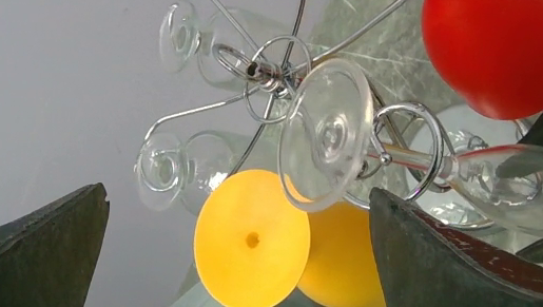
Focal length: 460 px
Which object lies further away from the lens, the spot at pixel (x=27, y=76) or the spot at pixel (x=187, y=0)? Tell me briefly. -> The spot at pixel (x=27, y=76) is further away.
between the spot at pixel (x=464, y=274) and the spot at pixel (x=167, y=148) which is further from camera
Tell me briefly. -> The farther one is the spot at pixel (x=167, y=148).
How much farther away does the spot at pixel (x=71, y=51) sit than the spot at pixel (x=230, y=305), in mm? Roughly is fine. Tell me briefly. -> I'd say 288 millimetres.
